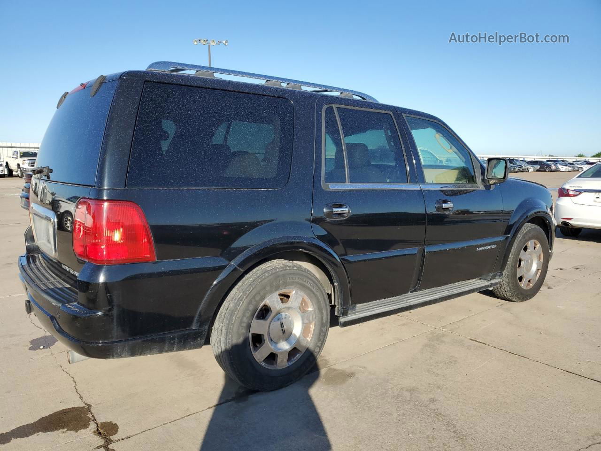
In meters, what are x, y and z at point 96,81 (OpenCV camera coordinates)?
(-1.17, -0.83, 2.65)

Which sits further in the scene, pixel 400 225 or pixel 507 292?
pixel 507 292

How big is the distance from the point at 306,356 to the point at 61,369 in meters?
1.71

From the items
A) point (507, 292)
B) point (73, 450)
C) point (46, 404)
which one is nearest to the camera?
point (73, 450)

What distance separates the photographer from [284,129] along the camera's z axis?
2.99 m

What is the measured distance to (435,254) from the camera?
3721 millimetres

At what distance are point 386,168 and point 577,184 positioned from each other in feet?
20.7

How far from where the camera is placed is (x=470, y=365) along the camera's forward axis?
3328 millimetres

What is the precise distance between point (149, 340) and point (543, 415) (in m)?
2.29

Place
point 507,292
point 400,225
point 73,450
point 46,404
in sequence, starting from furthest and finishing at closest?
point 507,292
point 400,225
point 46,404
point 73,450

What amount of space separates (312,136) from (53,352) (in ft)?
8.23

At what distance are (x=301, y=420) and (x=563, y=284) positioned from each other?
436cm

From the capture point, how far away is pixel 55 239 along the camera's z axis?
8.92 feet

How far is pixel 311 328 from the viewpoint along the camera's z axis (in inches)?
120

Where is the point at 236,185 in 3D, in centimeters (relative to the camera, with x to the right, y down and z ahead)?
(-37, -23, 267)

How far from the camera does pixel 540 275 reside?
16.1 feet

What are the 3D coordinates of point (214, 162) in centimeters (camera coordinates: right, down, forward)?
(-49, -36, 262)

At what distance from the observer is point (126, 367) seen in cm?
327

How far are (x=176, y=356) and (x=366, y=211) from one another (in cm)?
178

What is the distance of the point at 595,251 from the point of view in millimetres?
7684

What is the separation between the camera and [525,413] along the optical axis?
2.71 metres

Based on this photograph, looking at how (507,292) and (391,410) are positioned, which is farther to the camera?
(507,292)
